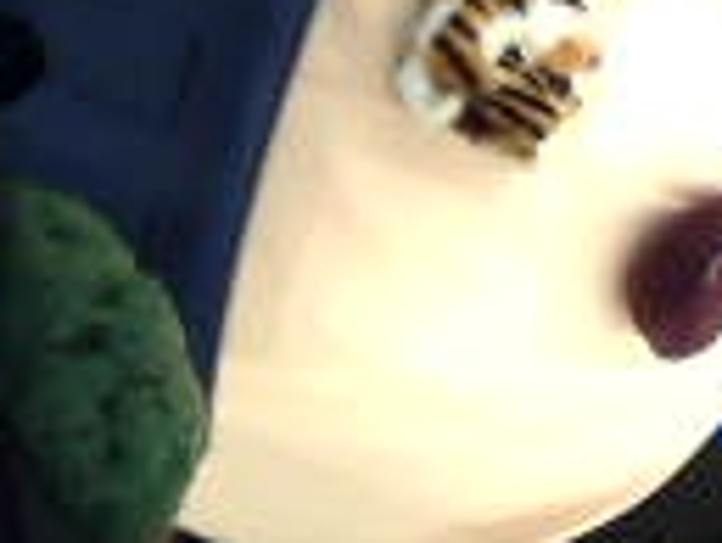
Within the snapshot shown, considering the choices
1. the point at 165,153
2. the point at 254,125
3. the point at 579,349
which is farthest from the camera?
the point at 579,349

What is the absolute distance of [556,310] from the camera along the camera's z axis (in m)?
0.301

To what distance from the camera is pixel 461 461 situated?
1.146 ft

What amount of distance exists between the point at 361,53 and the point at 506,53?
87 millimetres

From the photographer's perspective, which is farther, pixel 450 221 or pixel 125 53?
pixel 450 221

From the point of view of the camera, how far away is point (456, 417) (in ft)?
1.084

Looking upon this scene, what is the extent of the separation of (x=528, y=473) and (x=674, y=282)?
0.701 ft

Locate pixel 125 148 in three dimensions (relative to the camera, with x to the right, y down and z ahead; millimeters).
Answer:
(-131, -57, 216)

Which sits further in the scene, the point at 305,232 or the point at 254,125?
the point at 305,232

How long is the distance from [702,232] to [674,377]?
17.2cm

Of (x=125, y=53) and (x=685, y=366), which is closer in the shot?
(x=125, y=53)

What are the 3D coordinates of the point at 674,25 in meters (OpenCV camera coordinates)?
(0.234, -0.172, 0.220)

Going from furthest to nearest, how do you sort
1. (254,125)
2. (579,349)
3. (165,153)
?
(579,349), (165,153), (254,125)

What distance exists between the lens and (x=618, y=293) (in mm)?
303

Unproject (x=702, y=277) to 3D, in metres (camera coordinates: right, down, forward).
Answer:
(0.225, 0.021, 0.233)

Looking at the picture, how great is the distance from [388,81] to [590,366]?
0.275 m

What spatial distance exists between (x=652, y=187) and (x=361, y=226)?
0.221 m

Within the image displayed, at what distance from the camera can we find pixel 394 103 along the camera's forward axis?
0.238 metres

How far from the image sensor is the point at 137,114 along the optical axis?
208mm

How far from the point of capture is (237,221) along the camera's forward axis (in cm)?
15.5

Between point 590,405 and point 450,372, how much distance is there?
138 mm

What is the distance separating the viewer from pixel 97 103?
20.3 cm

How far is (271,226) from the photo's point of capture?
10.39 inches
